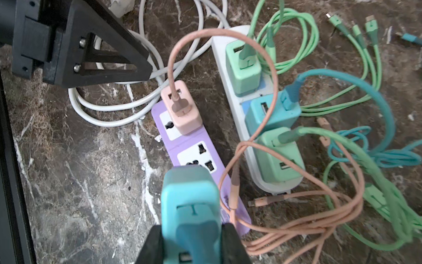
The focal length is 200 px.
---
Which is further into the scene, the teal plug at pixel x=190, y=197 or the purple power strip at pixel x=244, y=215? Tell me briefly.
The purple power strip is the more distant one.
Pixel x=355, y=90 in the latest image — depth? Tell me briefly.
I'd say 26.1 cm.
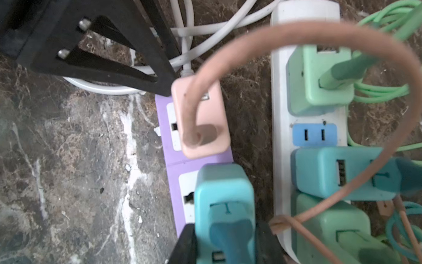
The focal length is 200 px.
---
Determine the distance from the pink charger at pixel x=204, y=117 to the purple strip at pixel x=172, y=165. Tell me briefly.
6.0 cm or so.
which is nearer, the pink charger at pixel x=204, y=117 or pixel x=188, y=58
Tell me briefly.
The closer one is the pink charger at pixel x=204, y=117.
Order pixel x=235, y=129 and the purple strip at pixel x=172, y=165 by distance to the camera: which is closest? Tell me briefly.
The nearer one is the purple strip at pixel x=172, y=165.
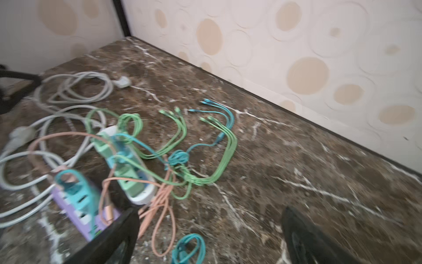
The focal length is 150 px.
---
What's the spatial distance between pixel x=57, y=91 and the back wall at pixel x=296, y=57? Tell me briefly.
Just about 70.1 cm.
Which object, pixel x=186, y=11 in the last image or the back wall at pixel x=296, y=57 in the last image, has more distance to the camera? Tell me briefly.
Farther: pixel x=186, y=11 in the last image
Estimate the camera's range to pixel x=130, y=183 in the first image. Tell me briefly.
Maybe 24.5 cm.
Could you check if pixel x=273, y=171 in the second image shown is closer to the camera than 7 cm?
no
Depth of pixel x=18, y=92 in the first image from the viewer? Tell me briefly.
Somewhere near 28.2 cm.
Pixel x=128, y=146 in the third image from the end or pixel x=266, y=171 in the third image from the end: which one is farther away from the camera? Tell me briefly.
Looks like pixel x=128, y=146 in the third image from the end.
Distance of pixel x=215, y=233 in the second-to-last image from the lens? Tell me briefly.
Estimated at 8.3 cm.
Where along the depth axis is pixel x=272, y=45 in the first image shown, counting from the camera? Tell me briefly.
Pixel x=272, y=45 in the first image shown sits about 22.6 cm away.
